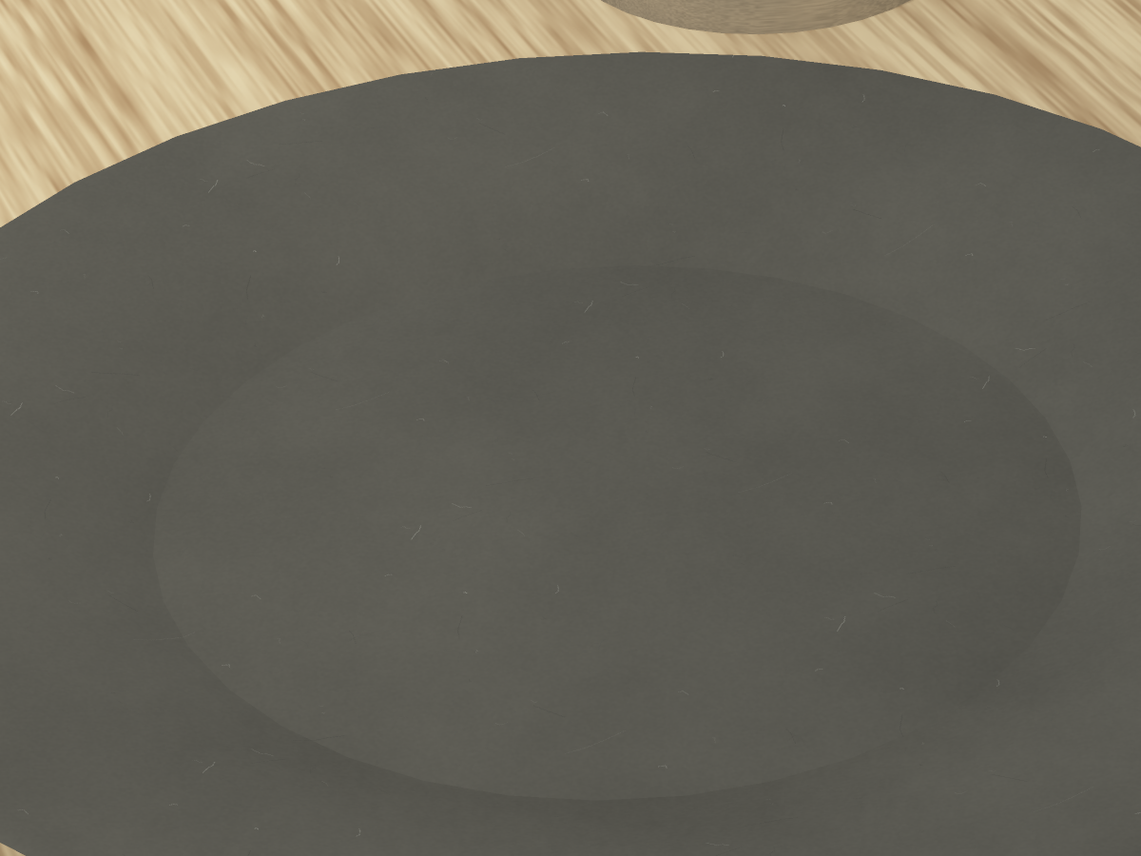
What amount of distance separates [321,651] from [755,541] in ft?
0.230

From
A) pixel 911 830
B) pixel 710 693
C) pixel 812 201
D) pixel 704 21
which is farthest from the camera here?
pixel 704 21

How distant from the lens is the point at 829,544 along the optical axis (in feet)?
2.061

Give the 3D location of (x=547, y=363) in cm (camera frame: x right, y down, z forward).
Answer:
(-0.4, -1.1, 67.4)

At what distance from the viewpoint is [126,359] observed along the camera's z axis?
0.670 m

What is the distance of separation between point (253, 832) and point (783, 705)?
0.083m

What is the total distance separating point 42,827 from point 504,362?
14.6 centimetres

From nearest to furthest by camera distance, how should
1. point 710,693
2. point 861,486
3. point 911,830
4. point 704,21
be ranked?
1. point 911,830
2. point 710,693
3. point 861,486
4. point 704,21

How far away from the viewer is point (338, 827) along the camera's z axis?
0.566 m

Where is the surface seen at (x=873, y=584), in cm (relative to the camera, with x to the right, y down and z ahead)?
(4.6, 2.4, 61.9)

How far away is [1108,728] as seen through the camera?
0.576 meters

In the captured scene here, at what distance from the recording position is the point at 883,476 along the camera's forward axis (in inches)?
25.31

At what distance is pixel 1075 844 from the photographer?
550 millimetres

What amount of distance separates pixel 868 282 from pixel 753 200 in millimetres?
29

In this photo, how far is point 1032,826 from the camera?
55.6 cm

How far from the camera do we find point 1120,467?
63.9cm

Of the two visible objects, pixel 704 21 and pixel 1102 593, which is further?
pixel 704 21

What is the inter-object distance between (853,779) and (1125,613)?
0.055 m

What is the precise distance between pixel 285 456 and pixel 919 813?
139 millimetres

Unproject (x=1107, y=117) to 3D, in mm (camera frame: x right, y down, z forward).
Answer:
(97, -56, 743)

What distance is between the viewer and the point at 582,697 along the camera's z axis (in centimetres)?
59.9

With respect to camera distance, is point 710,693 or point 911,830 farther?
point 710,693
